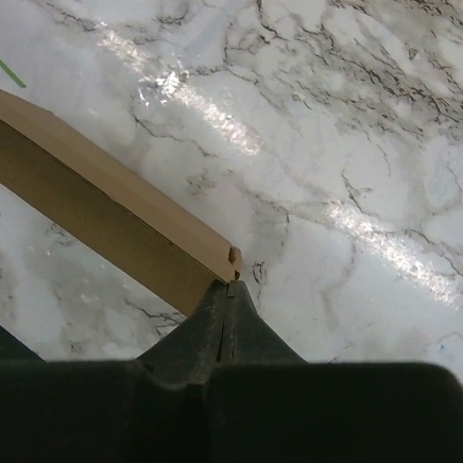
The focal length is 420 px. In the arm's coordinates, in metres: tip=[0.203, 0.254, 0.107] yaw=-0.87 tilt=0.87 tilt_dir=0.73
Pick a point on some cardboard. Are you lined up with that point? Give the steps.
Cardboard: at (13, 138)
Spot straight below the gripper: (241, 268)
Gap right in the picture ≈ -0.081 m
Gap up in the picture ≈ 0.057 m
Picture right, in the arm's axes = (cos(yaw), sin(yaw)) = (cos(-0.87), sin(-0.87)) = (0.645, -0.764)
Picture up, in the arm's axes = (-sin(yaw), cos(yaw)) = (0.764, 0.645)
Move = gap right × picture right + gap up × picture up = -0.081 × (0.645, -0.764) + 0.057 × (0.764, 0.645) = (-0.009, 0.099) m
Target = tip + move = (0.203, 0.254) + (-0.009, 0.099) = (0.194, 0.353) m
Length of the move = √((-0.009)² + 0.099²) = 0.099 m
Lined up (within 0.02 m)? 0.099 ≥ 0.02, so no
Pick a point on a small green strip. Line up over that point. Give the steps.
Small green strip: at (3, 66)
Spot straight below the gripper: (241, 268)
Gap right in the picture ≈ -0.138 m
Gap up in the picture ≈ 0.119 m
Picture right, in the arm's axes = (cos(yaw), sin(yaw)) = (cos(-0.87), sin(-0.87)) = (0.645, -0.764)
Picture up, in the arm's axes = (-sin(yaw), cos(yaw)) = (0.764, 0.645)
Move = gap right × picture right + gap up × picture up = -0.138 × (0.645, -0.764) + 0.119 × (0.764, 0.645) = (0.002, 0.182) m
Target = tip + move = (0.203, 0.254) + (0.002, 0.182) = (0.205, 0.436) m
Length of the move = √(0.002² + 0.182²) = 0.182 m
Already lined up (within 0.02 m)? 0.182 ≥ 0.02, so no
